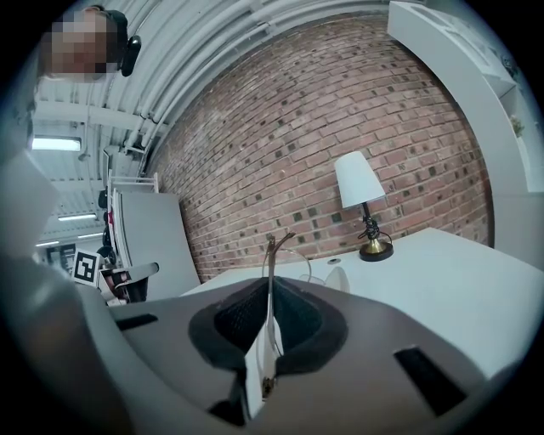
depth of point 169,291
Answer: 71 cm
From the camera's point of view, is point 371,158 more than 80 cm away?
Answer: no
What distance separates point 167,183 from the camera?
Answer: 124 cm
How far away does point 339,113 sit from the point where this was shot?
Answer: 49 cm
Depth reading at point 248,101?
Answer: 70 cm
Compute the depth of point 275,234 in camera coordinates.
Answer: 69 cm
Report the point-to-point distance between point 290,156 and point 371,158.
Answer: 39 cm
